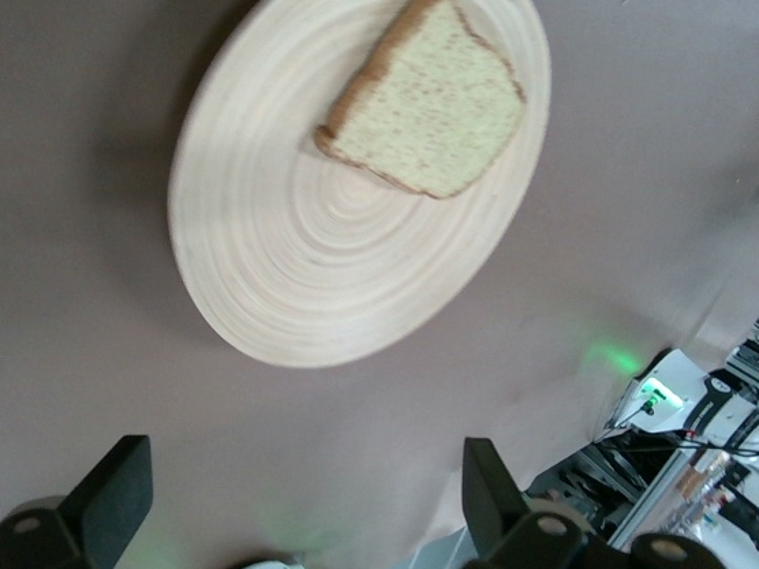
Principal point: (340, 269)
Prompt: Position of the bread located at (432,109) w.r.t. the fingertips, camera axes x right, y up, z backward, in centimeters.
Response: [7.1, 16.8, -18.5]

